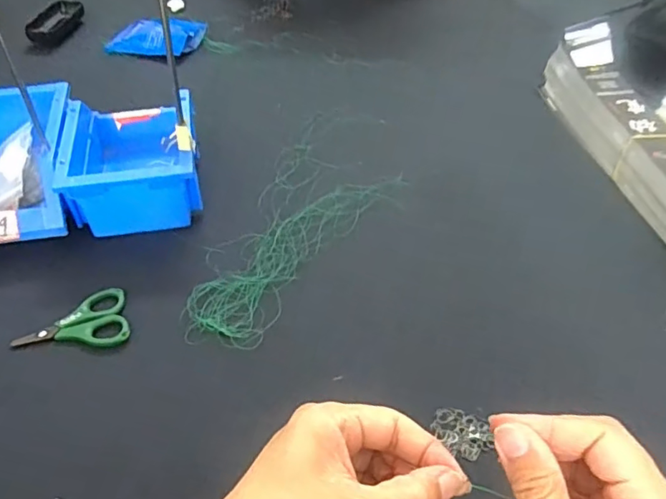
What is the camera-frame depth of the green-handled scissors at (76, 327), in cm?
46.5
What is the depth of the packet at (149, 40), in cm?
78.4
